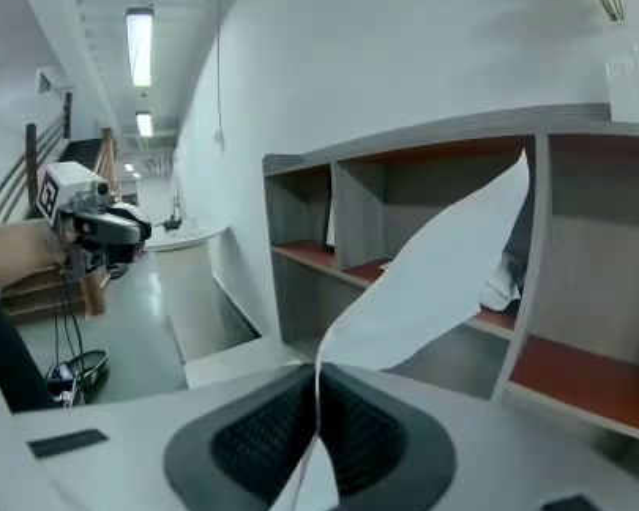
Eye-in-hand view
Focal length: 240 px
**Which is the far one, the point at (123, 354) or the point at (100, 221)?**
The point at (123, 354)

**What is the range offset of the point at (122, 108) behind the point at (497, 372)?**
2234 mm

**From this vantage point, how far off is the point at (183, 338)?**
1208 mm

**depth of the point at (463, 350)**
405 mm

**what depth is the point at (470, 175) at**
337 mm

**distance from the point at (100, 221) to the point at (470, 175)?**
543 mm

